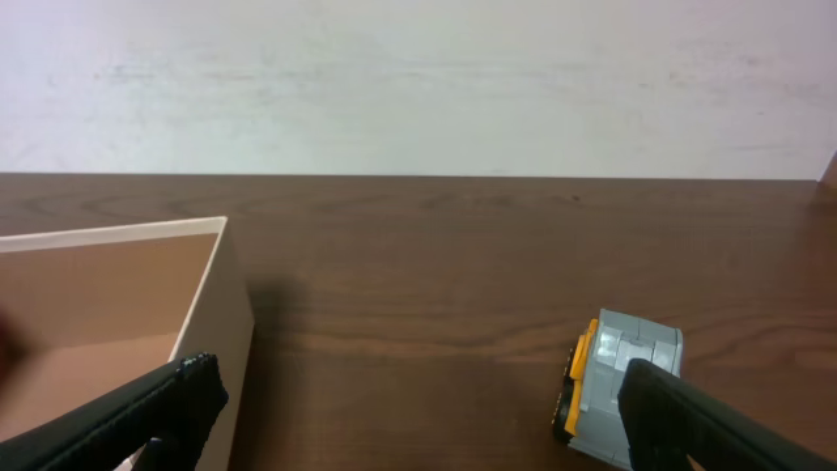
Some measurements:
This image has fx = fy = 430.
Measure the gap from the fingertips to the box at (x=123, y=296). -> 304 mm.
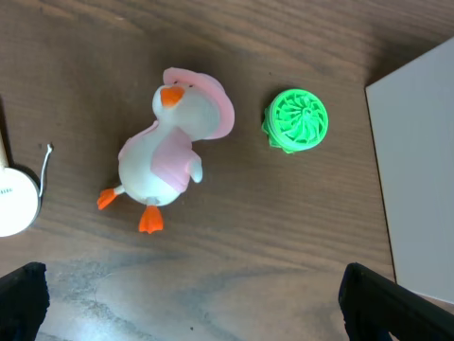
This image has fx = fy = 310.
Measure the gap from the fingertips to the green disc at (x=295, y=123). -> 193 mm.
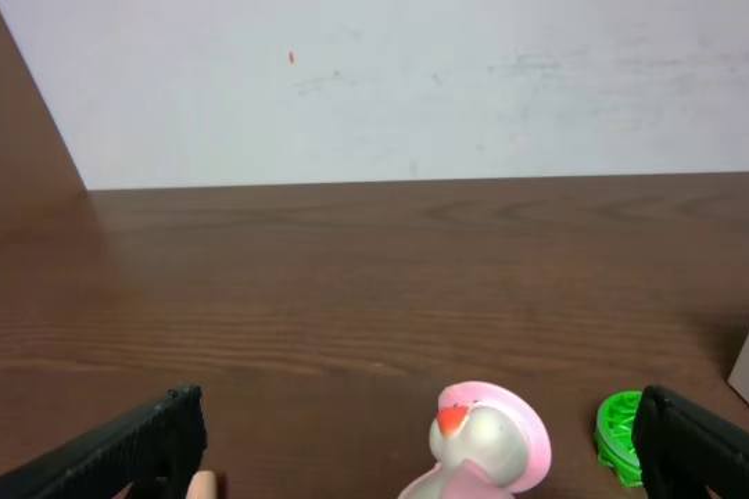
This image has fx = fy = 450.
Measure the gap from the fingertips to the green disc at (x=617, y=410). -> 211 mm.
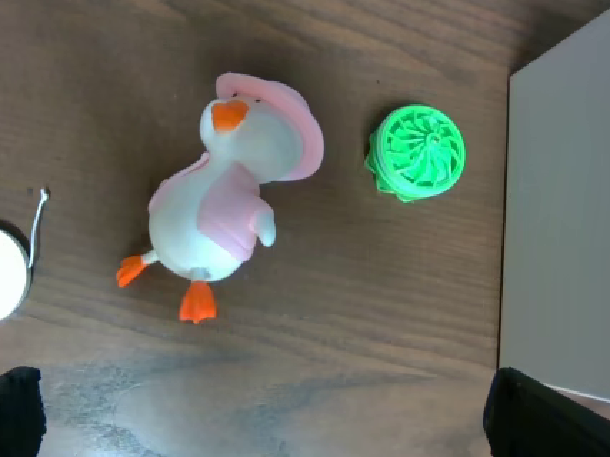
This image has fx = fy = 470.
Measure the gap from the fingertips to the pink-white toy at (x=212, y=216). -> 119 mm.
